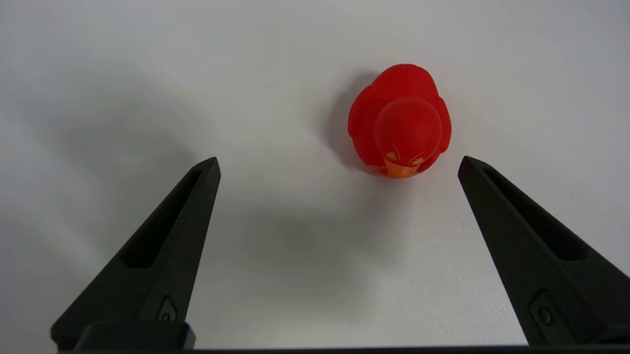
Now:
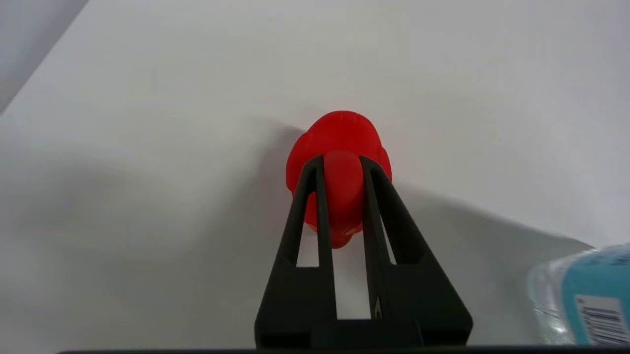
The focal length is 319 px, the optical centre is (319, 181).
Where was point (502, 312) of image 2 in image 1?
out of view
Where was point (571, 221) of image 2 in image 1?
out of view
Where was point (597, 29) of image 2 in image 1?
out of view
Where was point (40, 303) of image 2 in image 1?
out of view
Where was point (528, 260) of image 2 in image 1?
out of view
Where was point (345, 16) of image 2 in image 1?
out of view
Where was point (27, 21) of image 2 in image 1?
out of view
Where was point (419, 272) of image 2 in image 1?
on the gripper
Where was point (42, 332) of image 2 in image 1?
out of view
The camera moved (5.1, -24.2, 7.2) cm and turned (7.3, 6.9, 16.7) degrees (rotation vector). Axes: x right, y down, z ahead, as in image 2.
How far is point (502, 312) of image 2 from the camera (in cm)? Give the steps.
Same point in image 1: out of view, so can't triangulate
Estimated depth ≈ 14.9 cm
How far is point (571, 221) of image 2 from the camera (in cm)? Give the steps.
Same point in image 1: out of view, so can't triangulate
Estimated depth ≈ 16.2 cm
